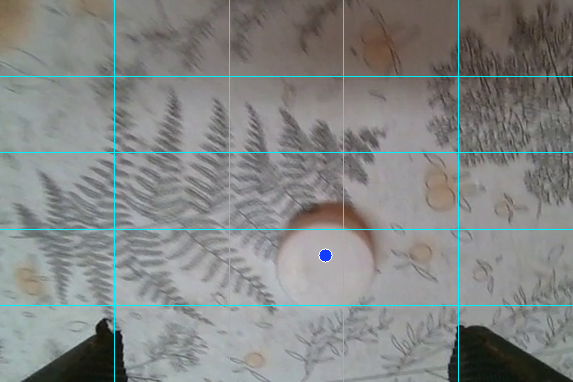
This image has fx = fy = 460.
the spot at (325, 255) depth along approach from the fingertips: 8cm
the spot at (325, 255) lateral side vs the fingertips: Right
